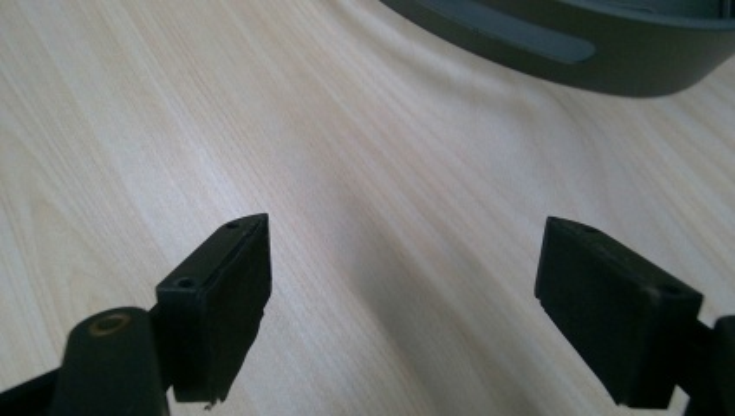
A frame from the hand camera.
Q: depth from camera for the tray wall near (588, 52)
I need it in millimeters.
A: around 119 mm
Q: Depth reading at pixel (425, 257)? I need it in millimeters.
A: around 138 mm
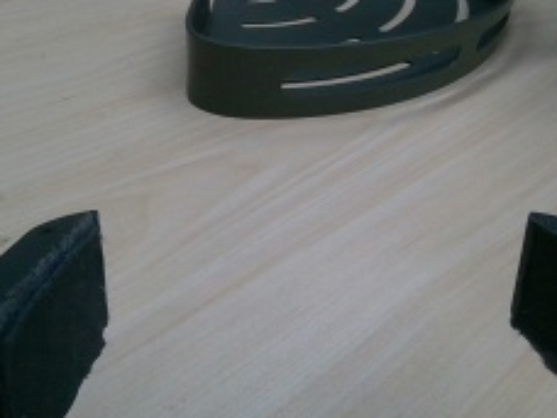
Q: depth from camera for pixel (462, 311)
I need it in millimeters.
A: around 197 mm
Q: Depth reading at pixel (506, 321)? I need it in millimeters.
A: around 196 mm
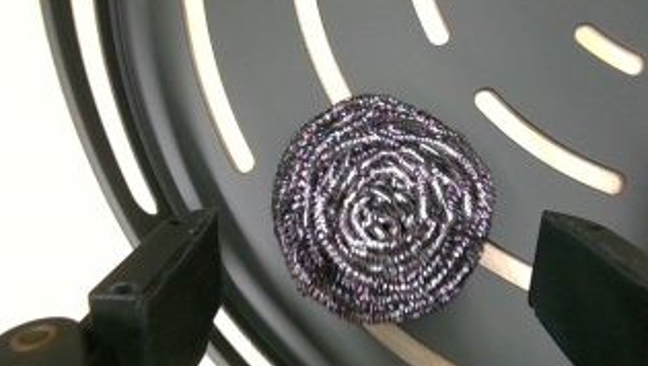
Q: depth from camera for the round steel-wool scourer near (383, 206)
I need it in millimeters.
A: around 111 mm
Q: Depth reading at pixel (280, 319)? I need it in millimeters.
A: around 148 mm
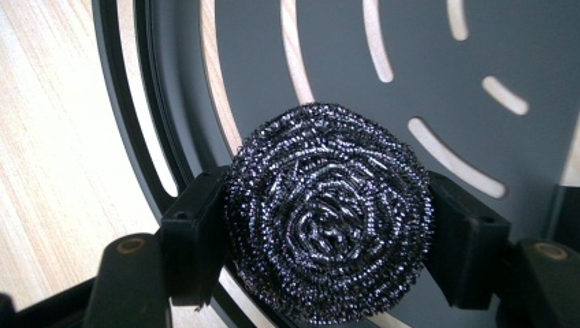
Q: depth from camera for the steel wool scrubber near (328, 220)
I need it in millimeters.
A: around 73 mm
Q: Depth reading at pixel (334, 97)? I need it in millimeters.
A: around 143 mm
